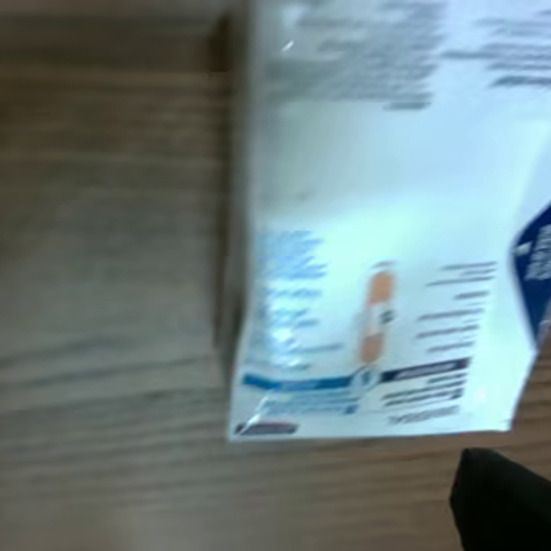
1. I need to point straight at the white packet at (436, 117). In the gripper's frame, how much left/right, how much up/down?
right: 4.8 centimeters, up: 5.9 centimeters
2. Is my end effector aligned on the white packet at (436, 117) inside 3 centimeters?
no
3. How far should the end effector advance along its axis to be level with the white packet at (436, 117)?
3.7 centimeters
